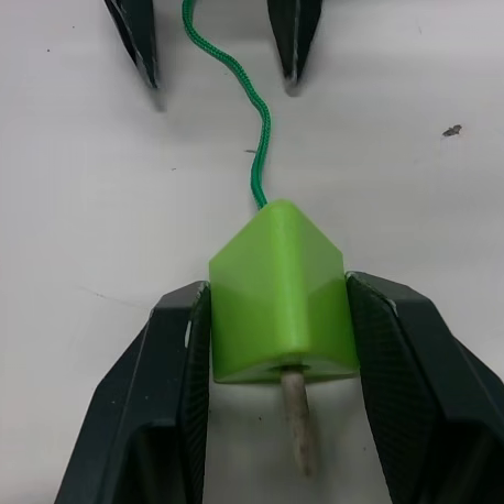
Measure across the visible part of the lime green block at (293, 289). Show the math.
Actual size ≈ 2.9 cm
Endpoints: (212, 293), (345, 288)
Size in the image = √((345 - 212)² + (293 - 288)²) = 133 px
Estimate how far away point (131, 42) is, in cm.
11.7
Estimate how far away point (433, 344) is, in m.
0.065
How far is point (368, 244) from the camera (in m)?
0.112
